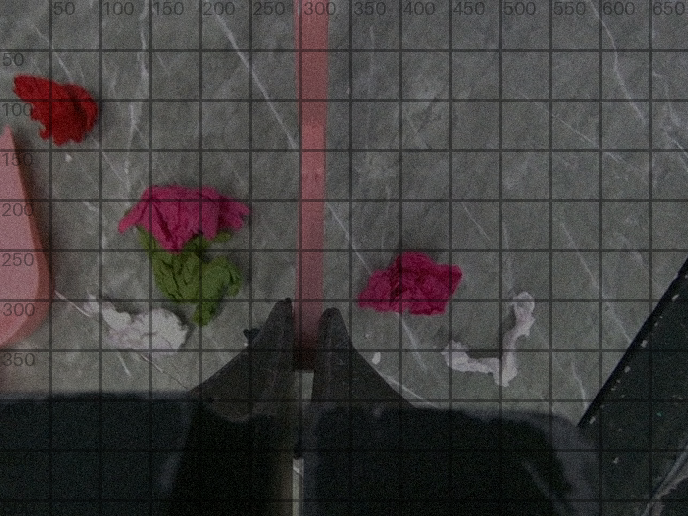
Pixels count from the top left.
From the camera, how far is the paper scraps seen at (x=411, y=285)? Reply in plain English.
The estimated depth of the paper scraps seen at (x=411, y=285) from the camera is 28 centimetres.
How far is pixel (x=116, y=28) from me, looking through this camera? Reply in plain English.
The z-distance from the camera to pixel (x=116, y=28) is 29 centimetres.
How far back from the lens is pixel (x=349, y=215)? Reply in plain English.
Pixel (x=349, y=215) lies at roughly 30 centimetres from the camera.
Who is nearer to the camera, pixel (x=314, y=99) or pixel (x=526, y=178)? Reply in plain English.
Looking at pixel (x=314, y=99) and pixel (x=526, y=178), the camera sits closer to pixel (x=314, y=99).
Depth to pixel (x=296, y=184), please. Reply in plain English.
Seen from the camera, pixel (x=296, y=184) lies at a depth of 29 centimetres.
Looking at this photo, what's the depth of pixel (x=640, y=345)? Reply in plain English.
Looking through the camera, pixel (x=640, y=345) is about 31 centimetres away.
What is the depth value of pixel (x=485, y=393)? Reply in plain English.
Pixel (x=485, y=393) lies at roughly 30 centimetres from the camera.
